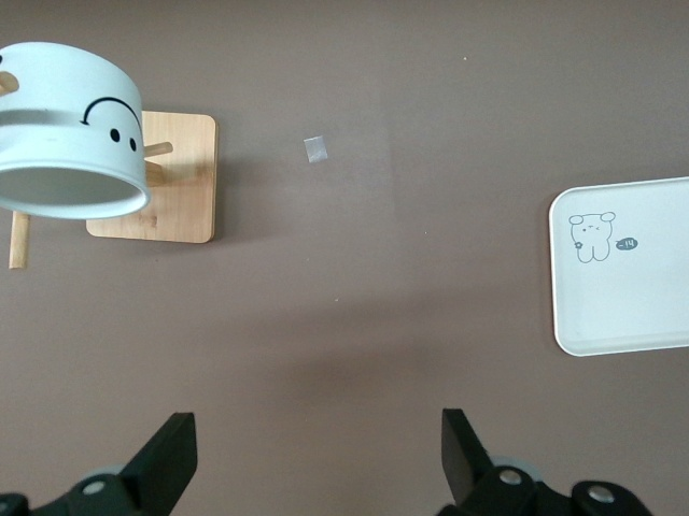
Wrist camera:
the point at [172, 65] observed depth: 51.8 centimetres
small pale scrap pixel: [315, 149]
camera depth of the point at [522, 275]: 54.0 centimetres
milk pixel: not in this picture
